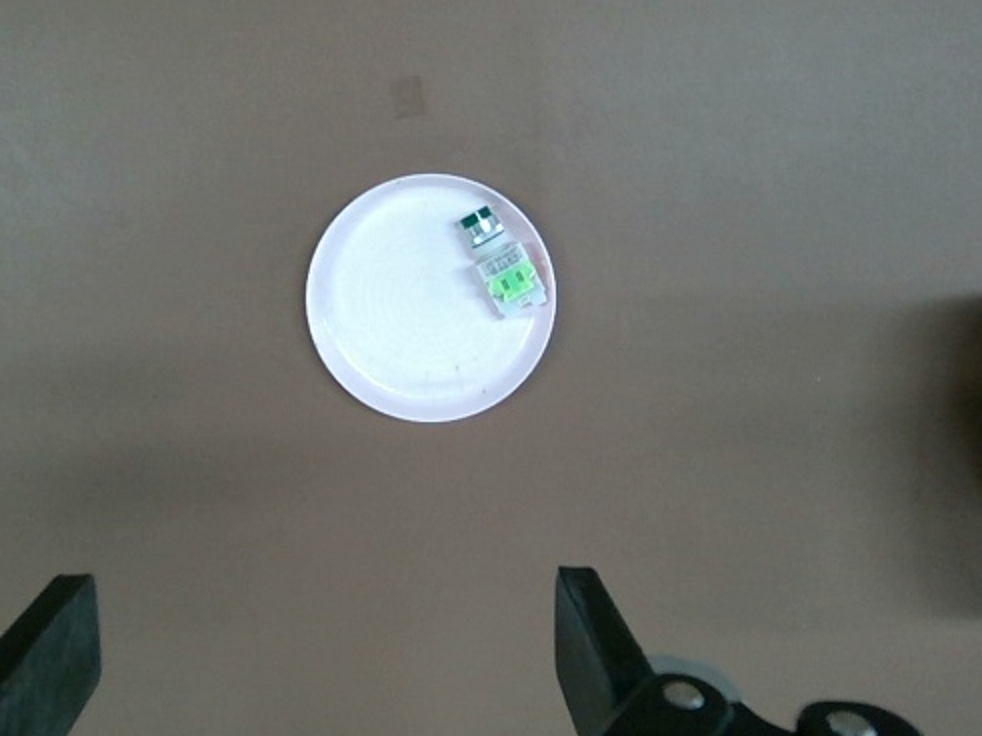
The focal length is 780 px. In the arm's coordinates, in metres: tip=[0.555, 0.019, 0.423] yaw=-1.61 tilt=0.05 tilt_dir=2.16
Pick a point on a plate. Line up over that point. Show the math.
Plate: pixel (411, 337)
Spot straight below the gripper: (388, 312)
Error right in the picture ≈ 0.017 m
Error up in the picture ≈ -0.019 m
Picture right, in the arm's axes = (cos(yaw), sin(yaw)) = (cos(-1.61), sin(-1.61)) = (-0.039, -0.999)
Picture up, in the arm's axes = (-sin(yaw), cos(yaw)) = (0.999, -0.039)
Move = error right × picture right + error up × picture up = 0.017 × (-0.039, -0.999) + (-0.019) × (0.999, -0.039) = (-0.020, -0.016) m
Goal = tip + move = (0.555, 0.019) + (-0.020, -0.016) = (0.535, 0.003) m
Distance to move = √((-0.020)² + (-0.016)²) = 0.026 m
Lined up before the move (within 0.02 m)? 0.026 ≥ 0.02, so no
